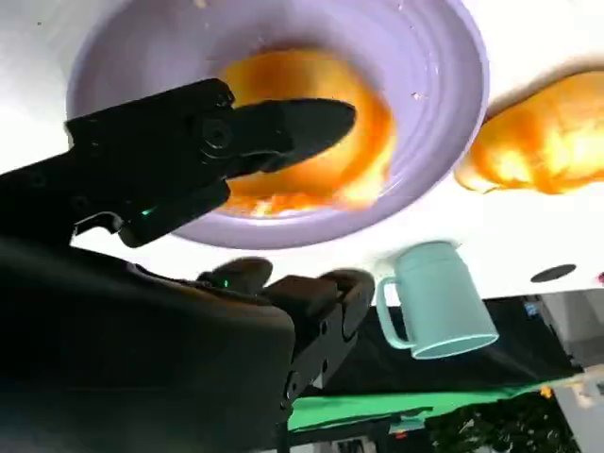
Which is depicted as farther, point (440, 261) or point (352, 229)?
point (440, 261)

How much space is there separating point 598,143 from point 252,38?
184 millimetres

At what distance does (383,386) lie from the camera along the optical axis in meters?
0.77

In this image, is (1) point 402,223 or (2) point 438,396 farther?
(2) point 438,396

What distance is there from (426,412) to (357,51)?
1.20m

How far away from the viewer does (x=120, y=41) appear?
0.466ft

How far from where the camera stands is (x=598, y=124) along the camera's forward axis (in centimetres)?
18.8

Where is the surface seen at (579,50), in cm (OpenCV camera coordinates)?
(14.5, -9.5, 19.2)

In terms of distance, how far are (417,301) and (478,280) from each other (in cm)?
18.7

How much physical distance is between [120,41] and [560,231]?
0.43m

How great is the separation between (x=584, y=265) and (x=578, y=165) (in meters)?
0.38

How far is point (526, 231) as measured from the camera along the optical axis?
374 millimetres

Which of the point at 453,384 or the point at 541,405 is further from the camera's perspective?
the point at 541,405

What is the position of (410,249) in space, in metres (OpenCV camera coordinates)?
(0.107, 0.019, 0.367)

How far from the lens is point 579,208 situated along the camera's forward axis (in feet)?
1.14

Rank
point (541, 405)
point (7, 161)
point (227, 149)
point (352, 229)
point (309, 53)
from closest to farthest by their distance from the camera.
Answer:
1. point (227, 149)
2. point (309, 53)
3. point (7, 161)
4. point (352, 229)
5. point (541, 405)

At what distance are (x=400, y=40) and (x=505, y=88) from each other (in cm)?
8.2

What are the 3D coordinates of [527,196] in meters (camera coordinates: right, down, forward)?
(0.191, -0.029, 0.312)

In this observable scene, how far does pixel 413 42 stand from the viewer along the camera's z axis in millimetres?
166

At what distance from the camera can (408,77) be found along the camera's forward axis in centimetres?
18.4

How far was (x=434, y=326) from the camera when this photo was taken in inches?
12.65

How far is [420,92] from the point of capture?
0.19 metres

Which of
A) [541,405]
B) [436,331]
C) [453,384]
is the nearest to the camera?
[436,331]
